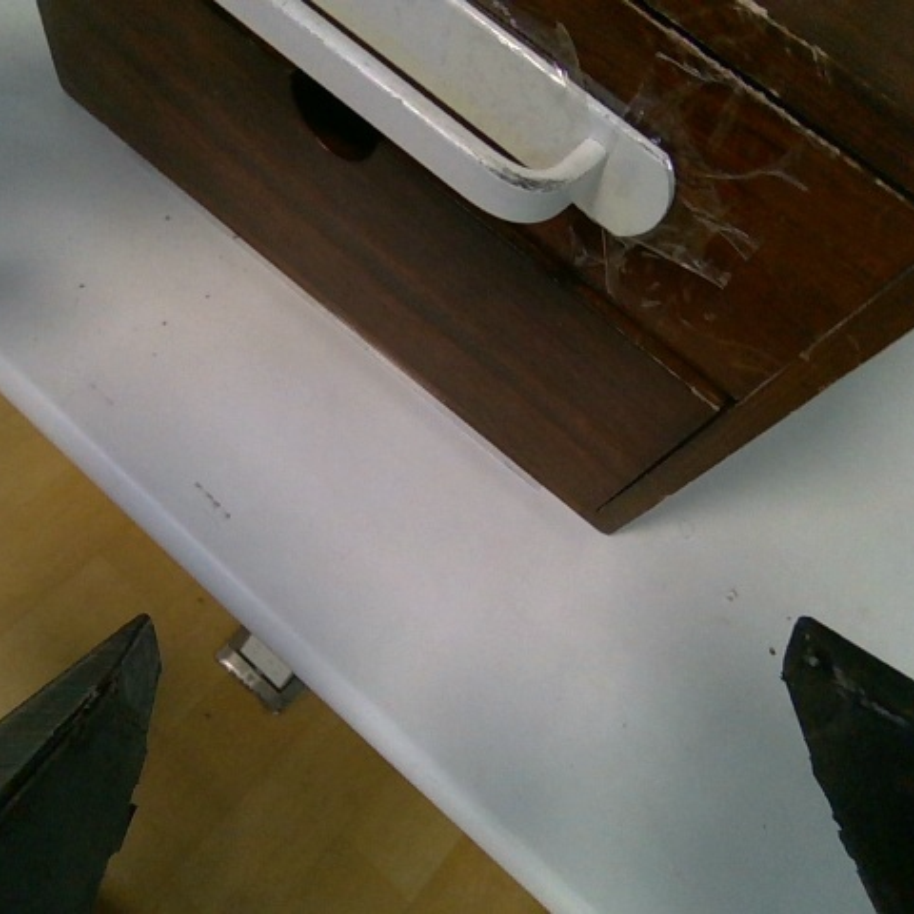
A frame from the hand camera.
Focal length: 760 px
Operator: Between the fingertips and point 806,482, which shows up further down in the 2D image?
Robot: The fingertips are further down in the 2D image.
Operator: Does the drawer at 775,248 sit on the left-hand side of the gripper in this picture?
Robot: Nope.
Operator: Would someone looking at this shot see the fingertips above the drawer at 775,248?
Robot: Nope.
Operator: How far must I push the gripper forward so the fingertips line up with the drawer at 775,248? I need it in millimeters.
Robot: Around 117 millimetres forward.
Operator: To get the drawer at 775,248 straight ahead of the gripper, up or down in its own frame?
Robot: Move the gripper up.
